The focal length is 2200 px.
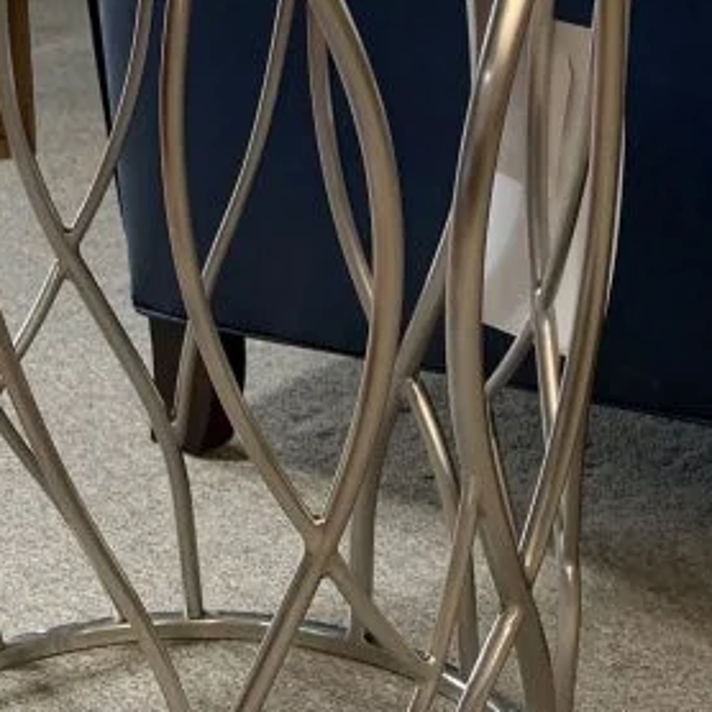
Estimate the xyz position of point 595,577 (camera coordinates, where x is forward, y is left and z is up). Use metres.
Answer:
(1.51, -0.16, -0.15)

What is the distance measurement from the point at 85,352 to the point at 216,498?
0.31 meters

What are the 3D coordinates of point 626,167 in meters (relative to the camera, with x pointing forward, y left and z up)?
(1.32, -0.16, 0.11)

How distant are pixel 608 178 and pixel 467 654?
0.40m

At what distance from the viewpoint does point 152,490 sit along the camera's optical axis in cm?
163

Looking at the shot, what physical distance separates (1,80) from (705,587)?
602mm

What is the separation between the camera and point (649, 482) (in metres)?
1.62

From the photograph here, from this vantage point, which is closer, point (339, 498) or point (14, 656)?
point (339, 498)

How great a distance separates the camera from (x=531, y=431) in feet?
5.52

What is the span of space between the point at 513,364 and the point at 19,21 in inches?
13.6

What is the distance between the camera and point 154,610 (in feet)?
4.82

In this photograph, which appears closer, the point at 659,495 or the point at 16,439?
the point at 16,439

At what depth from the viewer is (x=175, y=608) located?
4.83 feet

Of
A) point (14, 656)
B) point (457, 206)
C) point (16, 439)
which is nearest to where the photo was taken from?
point (457, 206)

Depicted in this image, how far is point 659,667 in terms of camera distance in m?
1.40

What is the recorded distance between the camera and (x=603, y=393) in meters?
1.39

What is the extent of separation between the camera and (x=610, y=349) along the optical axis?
1377mm

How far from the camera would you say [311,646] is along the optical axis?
143cm

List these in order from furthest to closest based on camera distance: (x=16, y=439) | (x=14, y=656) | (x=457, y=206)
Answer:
(x=14, y=656)
(x=16, y=439)
(x=457, y=206)

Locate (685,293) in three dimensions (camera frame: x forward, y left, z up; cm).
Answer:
(134, -20, 4)

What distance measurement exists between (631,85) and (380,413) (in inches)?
16.6

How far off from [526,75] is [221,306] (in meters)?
0.42

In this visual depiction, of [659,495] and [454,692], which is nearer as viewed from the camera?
[454,692]
